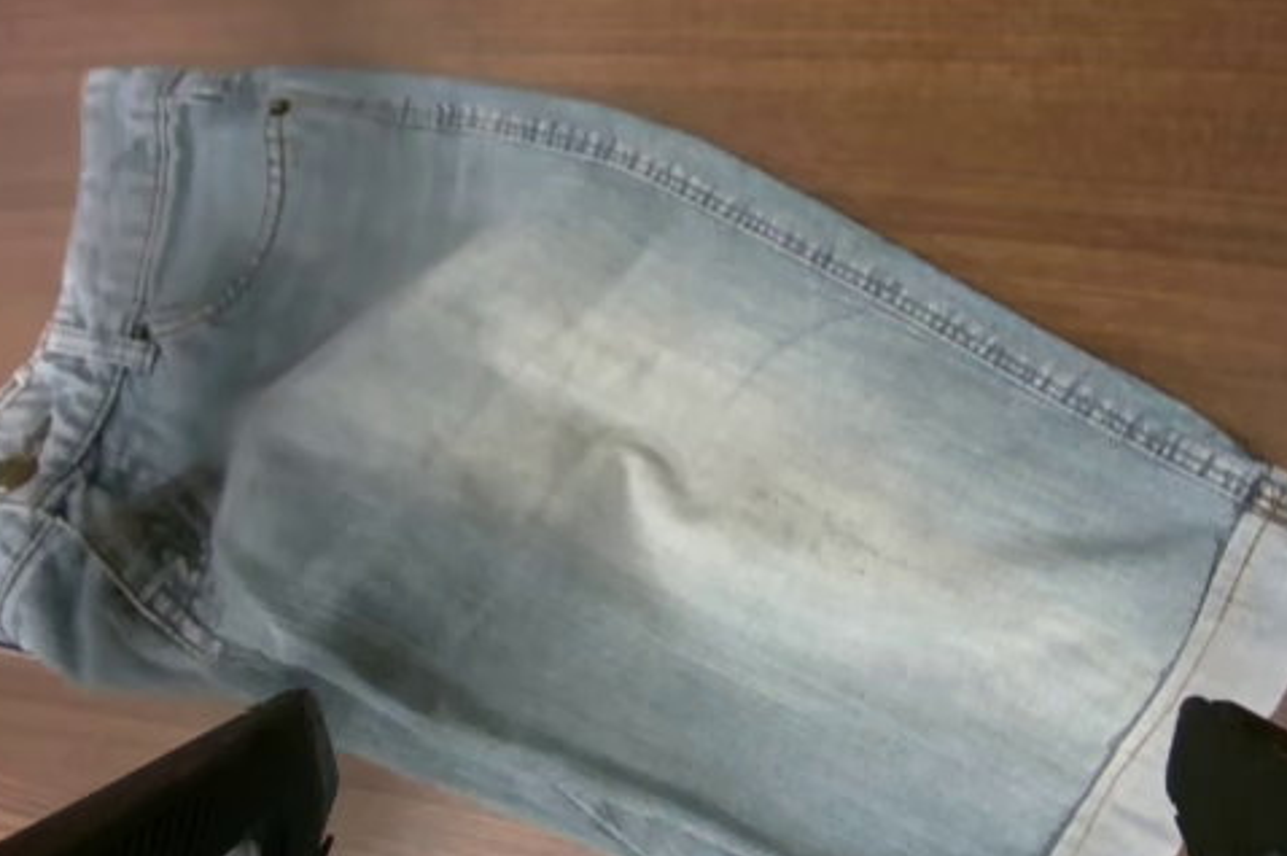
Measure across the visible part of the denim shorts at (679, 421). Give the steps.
True size ≈ 26.4 cm
Edges: (536, 822), (766, 178)
Size in pixels = √((766 - 536)² + (822 - 178)²) = 684 px
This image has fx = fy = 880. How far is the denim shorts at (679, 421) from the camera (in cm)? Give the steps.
Distance = focal length · true size / size in pixels = 880 · 26.4 / 684 = 34.0 cm
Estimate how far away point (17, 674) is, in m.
0.384
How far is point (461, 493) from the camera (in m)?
0.352
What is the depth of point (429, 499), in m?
0.353
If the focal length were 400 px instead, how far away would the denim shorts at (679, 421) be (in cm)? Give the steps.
Distance = focal length · true size / size in pixels = 400 · 26.4 / 684 = 15.4 cm
